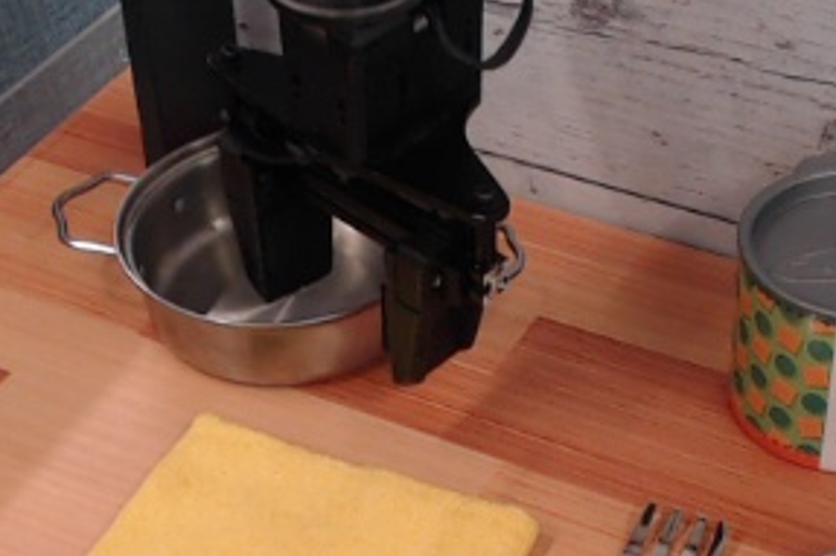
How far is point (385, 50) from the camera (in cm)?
42.7
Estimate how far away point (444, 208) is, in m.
0.434
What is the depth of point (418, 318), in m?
0.455
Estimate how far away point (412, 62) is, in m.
0.437
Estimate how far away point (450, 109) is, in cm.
45.8
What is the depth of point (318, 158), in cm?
44.8
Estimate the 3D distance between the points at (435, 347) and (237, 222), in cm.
6.7
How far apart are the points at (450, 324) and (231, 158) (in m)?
0.073
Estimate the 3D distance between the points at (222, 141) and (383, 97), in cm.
6.1
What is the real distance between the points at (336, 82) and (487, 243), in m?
0.053
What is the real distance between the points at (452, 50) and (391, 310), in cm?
6.7
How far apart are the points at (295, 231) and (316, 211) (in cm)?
0.9
